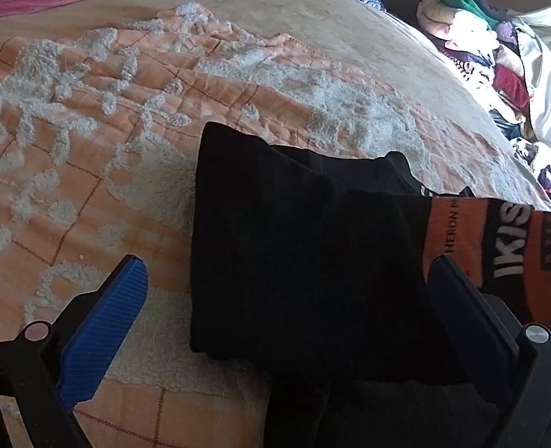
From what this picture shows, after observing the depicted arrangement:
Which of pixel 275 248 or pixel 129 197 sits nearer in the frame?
pixel 275 248

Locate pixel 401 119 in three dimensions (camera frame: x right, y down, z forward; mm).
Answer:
(208, -166, 530)

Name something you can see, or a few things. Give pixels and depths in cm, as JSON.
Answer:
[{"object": "cuff", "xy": [525, 252], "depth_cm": 16.5}]

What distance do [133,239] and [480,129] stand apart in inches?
33.81

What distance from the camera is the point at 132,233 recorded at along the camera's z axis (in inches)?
8.17

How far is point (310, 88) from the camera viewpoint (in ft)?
1.403

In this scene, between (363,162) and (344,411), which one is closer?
(344,411)

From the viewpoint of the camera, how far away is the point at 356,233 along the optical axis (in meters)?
0.201

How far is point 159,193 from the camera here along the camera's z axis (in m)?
0.234

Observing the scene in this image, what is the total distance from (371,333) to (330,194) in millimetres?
89

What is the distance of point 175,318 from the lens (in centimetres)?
18.8

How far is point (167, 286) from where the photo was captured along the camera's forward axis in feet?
0.651

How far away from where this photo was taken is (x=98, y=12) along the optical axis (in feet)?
1.262

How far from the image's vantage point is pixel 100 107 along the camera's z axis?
248 mm

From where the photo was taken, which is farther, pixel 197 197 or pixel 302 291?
pixel 197 197

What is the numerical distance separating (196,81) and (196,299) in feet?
0.736

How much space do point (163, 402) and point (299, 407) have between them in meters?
0.066

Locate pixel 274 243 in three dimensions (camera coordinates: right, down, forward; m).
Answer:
(0.000, 0.011, 0.195)
